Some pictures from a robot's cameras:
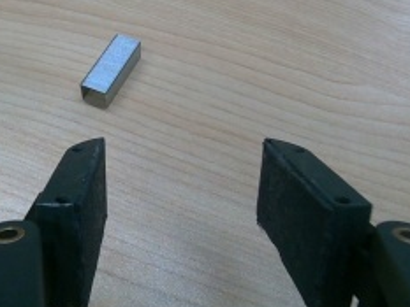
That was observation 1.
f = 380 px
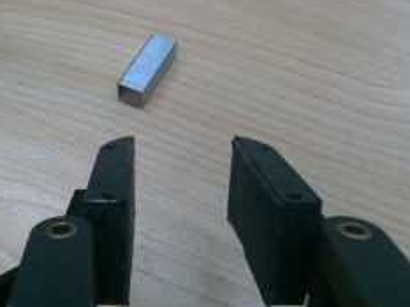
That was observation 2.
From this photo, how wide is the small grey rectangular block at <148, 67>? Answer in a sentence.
The width of the small grey rectangular block at <148, 67> is 0.015 m.
